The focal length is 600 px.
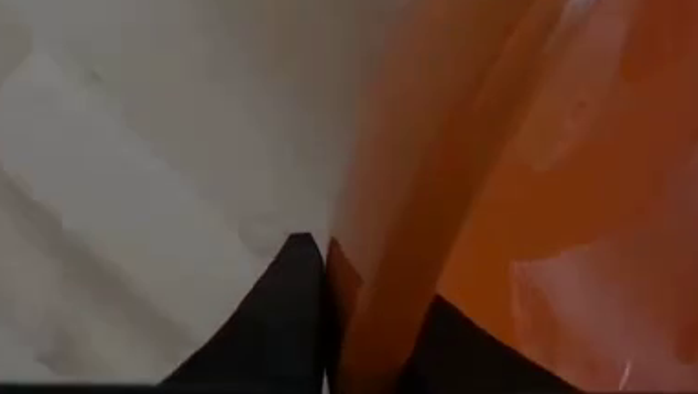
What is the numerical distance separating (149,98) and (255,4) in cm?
4.7

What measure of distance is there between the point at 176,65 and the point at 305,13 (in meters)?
0.045

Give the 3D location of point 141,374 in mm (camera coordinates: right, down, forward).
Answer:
(-84, 72, 237)

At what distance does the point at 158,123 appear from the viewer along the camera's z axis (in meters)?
0.195

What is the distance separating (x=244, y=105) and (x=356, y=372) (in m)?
0.139

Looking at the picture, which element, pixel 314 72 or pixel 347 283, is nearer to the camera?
pixel 347 283

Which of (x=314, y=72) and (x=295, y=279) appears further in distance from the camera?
(x=314, y=72)

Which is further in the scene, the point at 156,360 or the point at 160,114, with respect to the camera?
the point at 156,360

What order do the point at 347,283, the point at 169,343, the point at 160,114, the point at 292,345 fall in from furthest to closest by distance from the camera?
1. the point at 169,343
2. the point at 160,114
3. the point at 347,283
4. the point at 292,345

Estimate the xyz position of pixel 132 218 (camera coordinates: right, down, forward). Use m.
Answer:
(-0.078, 0.008, 0.208)

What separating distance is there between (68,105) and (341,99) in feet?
0.304

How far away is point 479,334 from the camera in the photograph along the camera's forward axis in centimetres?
7.1

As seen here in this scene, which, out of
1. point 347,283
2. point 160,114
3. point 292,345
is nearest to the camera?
point 292,345

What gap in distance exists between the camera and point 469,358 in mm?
65

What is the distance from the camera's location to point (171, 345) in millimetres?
234

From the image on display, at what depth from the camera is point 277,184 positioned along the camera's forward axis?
21.3cm

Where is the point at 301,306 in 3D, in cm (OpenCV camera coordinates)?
(-0.6, 1.3, 7.4)

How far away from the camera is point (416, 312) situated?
75 mm

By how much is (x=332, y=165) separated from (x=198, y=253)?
60 mm

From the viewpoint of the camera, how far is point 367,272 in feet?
0.286

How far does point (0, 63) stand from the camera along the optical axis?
0.177 meters

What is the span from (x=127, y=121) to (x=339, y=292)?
0.131 m

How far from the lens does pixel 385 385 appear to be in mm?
72
